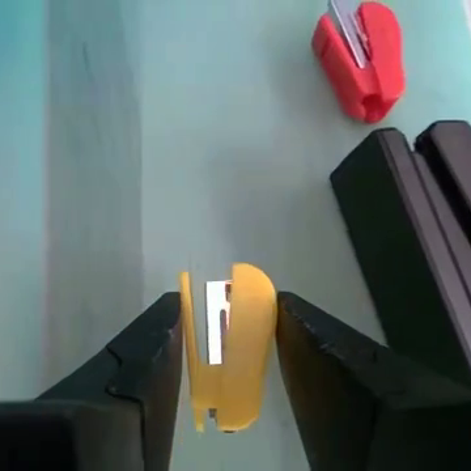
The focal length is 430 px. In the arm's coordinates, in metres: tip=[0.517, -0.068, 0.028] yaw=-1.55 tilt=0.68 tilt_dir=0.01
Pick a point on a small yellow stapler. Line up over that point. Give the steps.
Small yellow stapler: pixel (228, 343)
Spot straight below the gripper: (232, 308)
Offset right in the image: about -0.002 m
Offset up in the image: about -0.010 m
Image right, in the arm's axes = (cos(yaw), sin(yaw)) = (cos(-1.55), sin(-1.55)) = (0.021, -1.000)
Image up, in the arm's axes = (-sin(yaw), cos(yaw)) = (1.000, 0.021)
Move = offset right * image right + offset up * image up = -0.002 * (0.021, -1.000) + (-0.010) * (1.000, 0.021) = (-0.010, 0.002) m
Goal = tip + move = (0.517, -0.068) + (-0.010, 0.002) = (0.507, -0.066) m
Length of the move = sqrt((-0.010)^2 + 0.002^2) = 0.010 m
Lined up already (within 0.02 m)? 0.010 < 0.02, so yes
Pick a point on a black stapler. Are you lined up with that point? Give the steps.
Black stapler: pixel (461, 249)
Spot straight below the gripper: (232, 308)
Offset right in the image: about 0.064 m
Offset up in the image: about 0.017 m
Image right, in the arm's axes = (cos(yaw), sin(yaw)) = (cos(-1.55), sin(-1.55)) = (0.021, -1.000)
Image up, in the arm's axes = (-sin(yaw), cos(yaw)) = (1.000, 0.021)
Move = offset right * image right + offset up * image up = 0.064 * (0.021, -1.000) + 0.017 * (1.000, 0.021) = (0.018, -0.064) m
Goal = tip + move = (0.517, -0.068) + (0.018, -0.064) = (0.535, -0.132) m
Length of the move = sqrt(0.018^2 + (-0.064)^2) = 0.066 m
Lined up (within 0.02 m)? 0.066 >= 0.02, so no
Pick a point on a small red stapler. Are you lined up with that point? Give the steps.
Small red stapler: pixel (359, 54)
Spot straight below the gripper: (232, 308)
Offset right in the image: about 0.048 m
Offset up in the image: about 0.091 m
Image right, in the arm's axes = (cos(yaw), sin(yaw)) = (cos(-1.55), sin(-1.55)) = (0.021, -1.000)
Image up, in the arm's axes = (-sin(yaw), cos(yaw)) = (1.000, 0.021)
Move = offset right * image right + offset up * image up = 0.048 * (0.021, -1.000) + 0.091 * (1.000, 0.021) = (0.092, -0.046) m
Goal = tip + move = (0.517, -0.068) + (0.092, -0.046) = (0.609, -0.114) m
Length of the move = sqrt(0.092^2 + (-0.046)^2) = 0.103 m
Lined up (within 0.02 m)? 0.103 >= 0.02, so no
